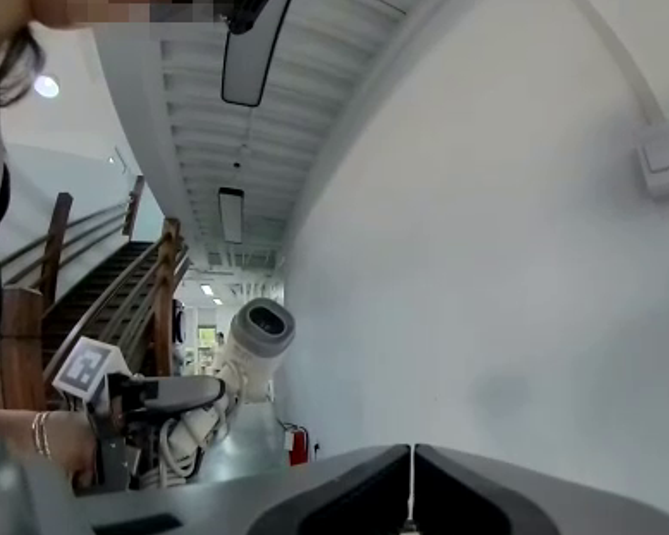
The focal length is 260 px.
camera range to point column 319, row 399 (metres) = 1.609
point column 241, row 212 distance from lens (metres) = 2.990
point column 219, row 236 camera range (metres) = 4.863
depth to point column 625, row 205 (metres) = 0.217
